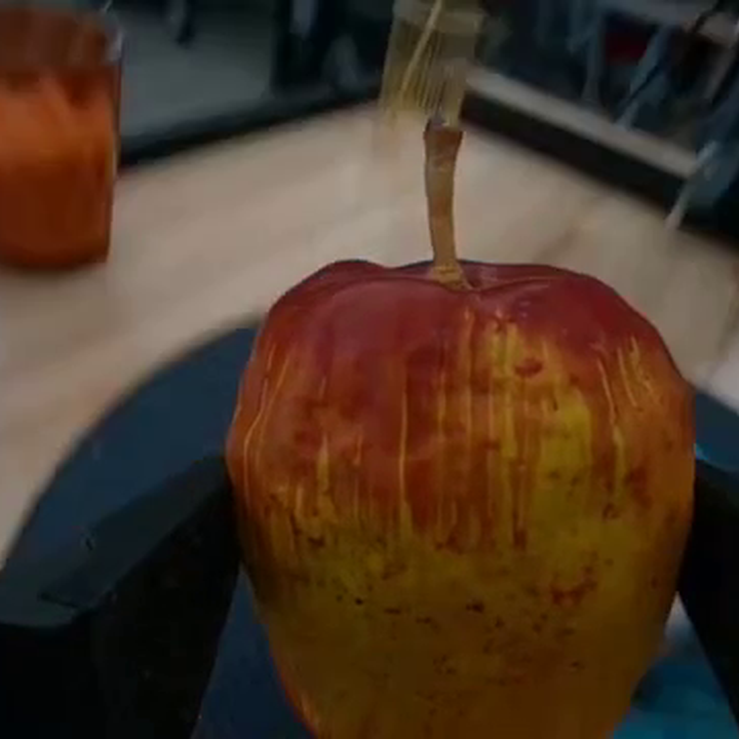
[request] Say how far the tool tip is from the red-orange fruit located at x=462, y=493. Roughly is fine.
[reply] I'd put it at 3 cm.
